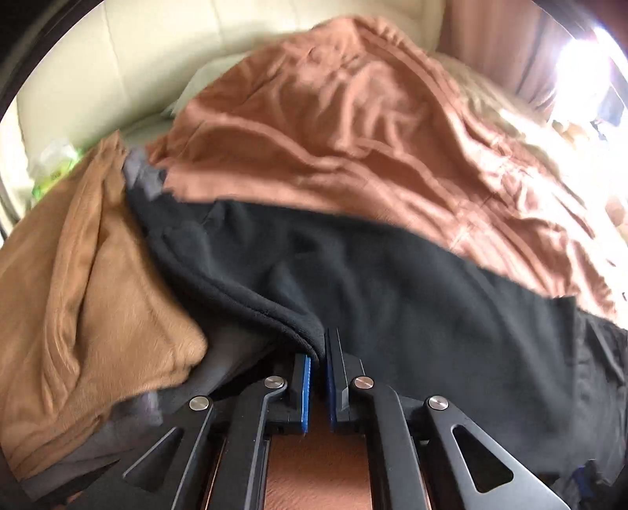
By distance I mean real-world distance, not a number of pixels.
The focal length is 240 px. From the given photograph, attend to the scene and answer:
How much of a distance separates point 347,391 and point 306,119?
0.976 feet

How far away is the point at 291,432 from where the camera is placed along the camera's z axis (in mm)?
65

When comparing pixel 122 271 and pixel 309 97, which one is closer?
pixel 122 271

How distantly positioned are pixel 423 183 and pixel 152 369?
0.32m

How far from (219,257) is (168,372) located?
0.377ft

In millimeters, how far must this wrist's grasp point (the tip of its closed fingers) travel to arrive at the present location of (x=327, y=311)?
37

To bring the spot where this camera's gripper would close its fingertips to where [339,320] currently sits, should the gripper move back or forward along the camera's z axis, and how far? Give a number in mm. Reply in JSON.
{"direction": "forward", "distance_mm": 32}

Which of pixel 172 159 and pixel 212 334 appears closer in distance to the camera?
pixel 212 334

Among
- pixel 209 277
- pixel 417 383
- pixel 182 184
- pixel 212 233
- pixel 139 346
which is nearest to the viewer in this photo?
pixel 139 346

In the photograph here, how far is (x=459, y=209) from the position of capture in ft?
0.86

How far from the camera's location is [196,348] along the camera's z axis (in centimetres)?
9.8

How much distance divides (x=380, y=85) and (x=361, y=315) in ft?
1.10

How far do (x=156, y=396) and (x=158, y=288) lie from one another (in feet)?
0.18

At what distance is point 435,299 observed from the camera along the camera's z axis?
0.18 meters

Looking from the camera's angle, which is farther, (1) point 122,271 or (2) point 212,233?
(2) point 212,233

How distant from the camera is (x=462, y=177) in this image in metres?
0.29

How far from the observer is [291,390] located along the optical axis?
0.08 m

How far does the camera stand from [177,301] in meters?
0.11

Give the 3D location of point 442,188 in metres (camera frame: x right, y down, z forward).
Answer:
(0.169, -0.112, 0.277)

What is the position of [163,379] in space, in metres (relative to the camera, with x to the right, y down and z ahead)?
(-0.067, 0.047, 0.084)

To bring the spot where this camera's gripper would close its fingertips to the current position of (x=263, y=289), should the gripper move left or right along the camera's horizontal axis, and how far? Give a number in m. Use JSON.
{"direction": "left", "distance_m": 0.037}

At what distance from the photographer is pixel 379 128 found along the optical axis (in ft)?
0.91

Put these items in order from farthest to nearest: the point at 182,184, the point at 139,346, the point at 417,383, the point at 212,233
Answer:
the point at 182,184, the point at 212,233, the point at 417,383, the point at 139,346

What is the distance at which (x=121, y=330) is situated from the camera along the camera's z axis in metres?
0.08

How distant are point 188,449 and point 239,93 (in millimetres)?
364

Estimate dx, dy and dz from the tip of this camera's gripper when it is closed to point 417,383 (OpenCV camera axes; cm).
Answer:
(6.8, 3.9, 0.9)

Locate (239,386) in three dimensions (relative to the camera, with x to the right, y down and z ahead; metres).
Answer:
(-0.038, 0.056, 0.106)
